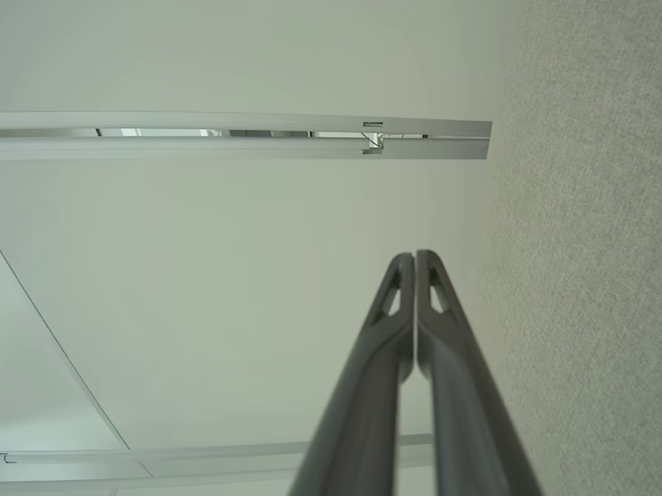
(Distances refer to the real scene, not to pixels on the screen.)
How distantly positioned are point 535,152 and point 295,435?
1.228 m

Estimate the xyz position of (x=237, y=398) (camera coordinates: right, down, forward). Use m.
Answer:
(-0.253, 0.420, 1.184)

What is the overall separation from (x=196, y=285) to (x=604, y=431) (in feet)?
2.863

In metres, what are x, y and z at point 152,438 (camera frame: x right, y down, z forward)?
(-0.538, 0.583, 1.334)

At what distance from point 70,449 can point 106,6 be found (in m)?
1.272

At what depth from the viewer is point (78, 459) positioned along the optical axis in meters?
1.341

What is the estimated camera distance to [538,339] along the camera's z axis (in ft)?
0.893

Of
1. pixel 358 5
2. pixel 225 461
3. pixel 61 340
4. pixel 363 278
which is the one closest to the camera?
pixel 358 5

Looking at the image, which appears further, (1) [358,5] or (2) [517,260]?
(1) [358,5]

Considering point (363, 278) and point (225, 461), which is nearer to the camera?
point (363, 278)

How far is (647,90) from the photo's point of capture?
159 millimetres

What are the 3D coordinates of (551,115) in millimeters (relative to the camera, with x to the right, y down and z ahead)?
(154, -93, 253)

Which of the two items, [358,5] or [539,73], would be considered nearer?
[539,73]

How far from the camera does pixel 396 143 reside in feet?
2.351

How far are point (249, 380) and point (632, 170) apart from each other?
3.612ft

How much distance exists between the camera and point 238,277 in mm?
929

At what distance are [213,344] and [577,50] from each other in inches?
39.86

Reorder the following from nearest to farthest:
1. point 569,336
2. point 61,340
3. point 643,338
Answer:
point 643,338 < point 569,336 < point 61,340

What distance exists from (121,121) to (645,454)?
83.2 centimetres

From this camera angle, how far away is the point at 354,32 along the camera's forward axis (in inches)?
24.27

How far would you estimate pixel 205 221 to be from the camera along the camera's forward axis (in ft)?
2.791

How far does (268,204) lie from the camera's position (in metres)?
0.816

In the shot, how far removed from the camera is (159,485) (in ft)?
4.411
